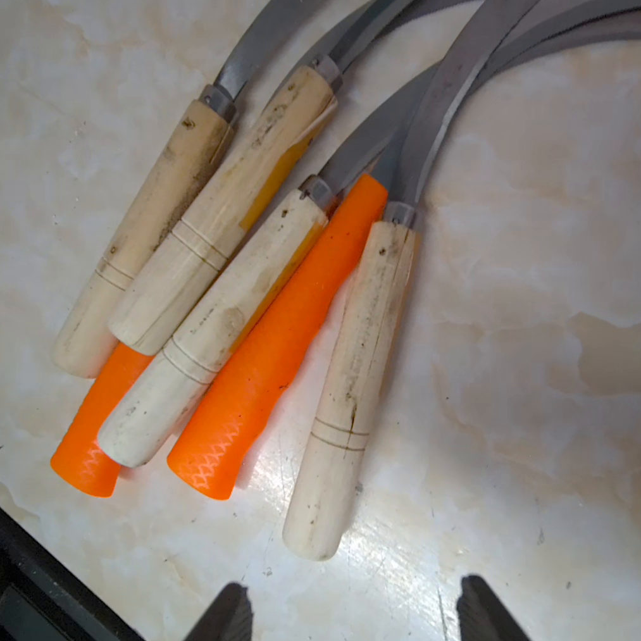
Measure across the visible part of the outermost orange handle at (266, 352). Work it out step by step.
Actual size ≈ 14.3 cm
Edges: (193, 486), (365, 175)
Apparent size = sqrt((365 - 193)^2 + (486 - 175)^2) = 355 px
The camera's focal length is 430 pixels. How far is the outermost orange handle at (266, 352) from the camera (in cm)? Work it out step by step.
Depth = focal length * actual size / apparent size = 430 * 14.3 / 355 = 17.3 cm
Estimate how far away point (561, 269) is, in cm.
17.1
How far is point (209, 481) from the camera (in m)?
0.181
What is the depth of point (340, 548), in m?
0.188
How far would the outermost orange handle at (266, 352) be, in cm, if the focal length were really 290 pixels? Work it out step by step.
Depth = focal length * actual size / apparent size = 290 * 14.3 / 355 = 11.7 cm
